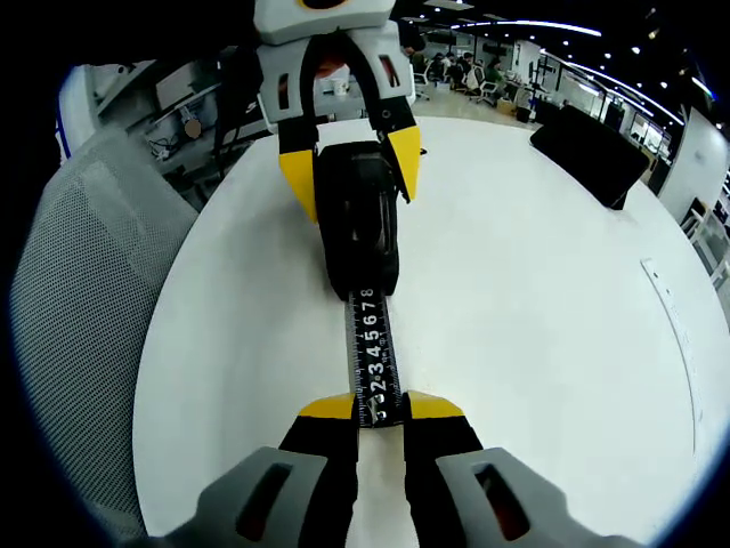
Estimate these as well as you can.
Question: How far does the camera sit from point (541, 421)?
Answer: 10.1 cm

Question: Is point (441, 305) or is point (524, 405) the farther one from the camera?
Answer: point (441, 305)

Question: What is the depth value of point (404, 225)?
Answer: 20.6 cm

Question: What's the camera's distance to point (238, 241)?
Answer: 20.9 cm

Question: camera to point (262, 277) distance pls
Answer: 17.9 cm

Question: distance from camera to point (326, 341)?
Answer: 14.5 cm

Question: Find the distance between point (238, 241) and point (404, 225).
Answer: 15.9 cm

